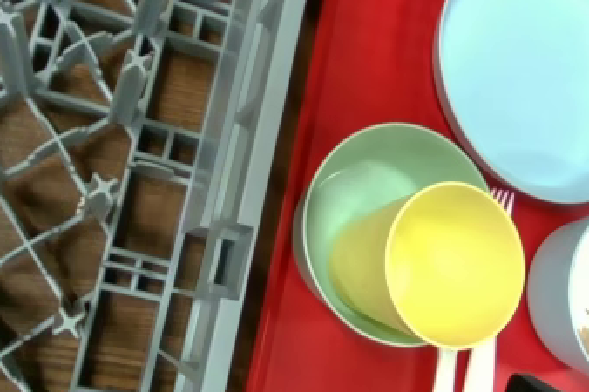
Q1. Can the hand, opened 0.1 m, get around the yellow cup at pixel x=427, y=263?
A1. yes

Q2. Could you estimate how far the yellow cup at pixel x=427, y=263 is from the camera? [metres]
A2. Roughly 0.321 m from the viewpoint.

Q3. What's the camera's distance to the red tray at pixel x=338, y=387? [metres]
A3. Maybe 0.332 m.

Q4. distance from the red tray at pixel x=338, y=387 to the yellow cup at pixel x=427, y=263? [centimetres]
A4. About 8.9 cm.

